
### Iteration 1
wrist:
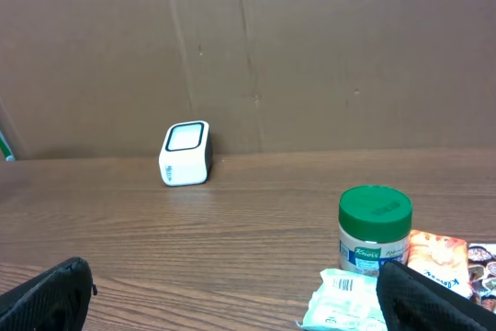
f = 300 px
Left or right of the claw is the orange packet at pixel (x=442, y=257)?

Right


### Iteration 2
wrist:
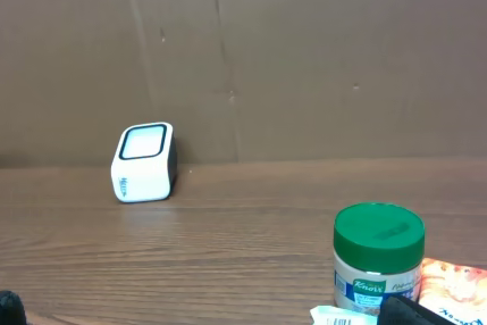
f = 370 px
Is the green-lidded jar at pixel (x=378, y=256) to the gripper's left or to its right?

Right

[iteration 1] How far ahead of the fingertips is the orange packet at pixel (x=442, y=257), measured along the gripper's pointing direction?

15 cm

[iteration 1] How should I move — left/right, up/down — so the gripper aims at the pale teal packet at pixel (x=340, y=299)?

Right 9 cm / down 15 cm

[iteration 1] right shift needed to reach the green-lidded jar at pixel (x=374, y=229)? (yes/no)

Yes

